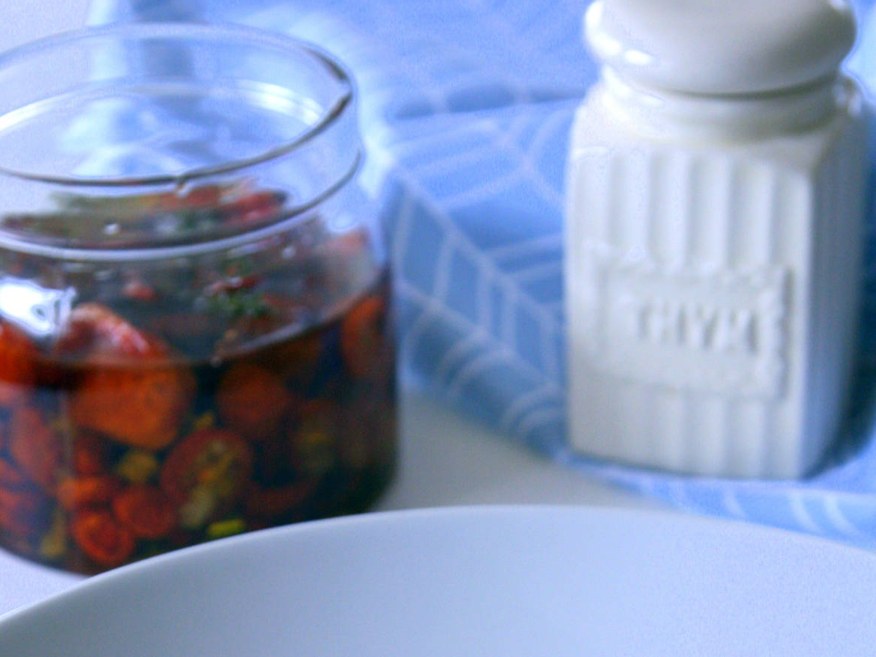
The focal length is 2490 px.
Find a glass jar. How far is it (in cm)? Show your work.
Location: (152, 294)
Edge pixels: (152, 28), (157, 551)
Apparent size = √((157 − 152)² + (551 − 28)²) = 523 px
True size ≈ 10.8 cm
Depth = focal length × true size / apparent size = 2490 × 10.8 / 523 = 51.4 cm
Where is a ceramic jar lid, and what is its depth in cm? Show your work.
Location: (721, 28)
Edge pixels: (585, 28), (855, 28)
Apparent size = 855 − 585 = 270 px
True size ≈ 5.4 cm
Depth = focal length × true size / apparent size = 2490 × 5.4 / 270 = 49.8 cm
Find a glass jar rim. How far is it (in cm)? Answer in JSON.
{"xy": [142, 37], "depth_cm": 56.1}
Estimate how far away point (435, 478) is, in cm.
57.7
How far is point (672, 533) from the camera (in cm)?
46.8
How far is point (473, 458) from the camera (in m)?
0.586
